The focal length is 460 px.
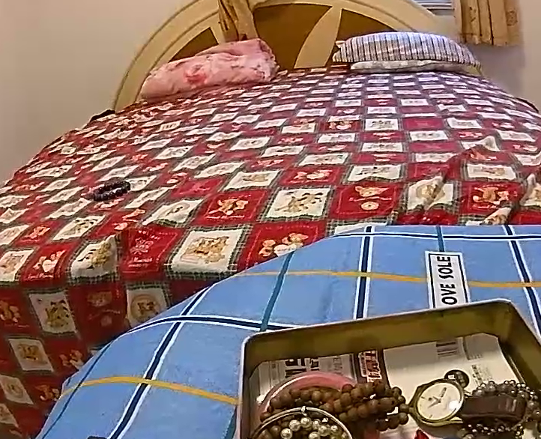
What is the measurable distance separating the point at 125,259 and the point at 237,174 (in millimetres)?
253

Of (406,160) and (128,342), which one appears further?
(406,160)

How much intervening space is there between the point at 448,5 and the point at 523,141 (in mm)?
1618

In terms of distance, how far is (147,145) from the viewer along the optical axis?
46.82 inches

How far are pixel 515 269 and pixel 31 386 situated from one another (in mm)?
811

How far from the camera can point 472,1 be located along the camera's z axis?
1.951 meters

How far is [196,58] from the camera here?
2059mm

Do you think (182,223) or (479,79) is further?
(479,79)

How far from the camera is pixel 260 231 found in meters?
0.583

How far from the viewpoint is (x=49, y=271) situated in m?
0.616

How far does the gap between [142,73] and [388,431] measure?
2.526 meters

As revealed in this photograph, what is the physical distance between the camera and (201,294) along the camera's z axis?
0.440 m

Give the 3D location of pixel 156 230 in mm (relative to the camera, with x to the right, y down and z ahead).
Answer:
(-158, 12, 631)

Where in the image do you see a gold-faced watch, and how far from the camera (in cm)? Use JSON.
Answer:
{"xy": [435, 399], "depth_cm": 28.4}

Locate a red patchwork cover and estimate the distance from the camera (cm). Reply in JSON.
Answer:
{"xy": [342, 160], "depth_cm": 77.0}

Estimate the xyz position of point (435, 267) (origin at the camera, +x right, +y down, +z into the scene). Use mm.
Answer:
(159, 42, 422)

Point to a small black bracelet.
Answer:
[110, 189]

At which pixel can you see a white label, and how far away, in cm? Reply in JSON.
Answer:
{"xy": [448, 280], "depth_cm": 40.1}

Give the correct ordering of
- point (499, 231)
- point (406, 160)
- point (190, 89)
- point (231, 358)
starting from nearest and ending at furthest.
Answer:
point (231, 358) < point (499, 231) < point (406, 160) < point (190, 89)

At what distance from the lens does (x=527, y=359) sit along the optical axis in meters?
0.276

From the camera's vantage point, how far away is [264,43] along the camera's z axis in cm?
225.4

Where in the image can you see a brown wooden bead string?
[342,399]
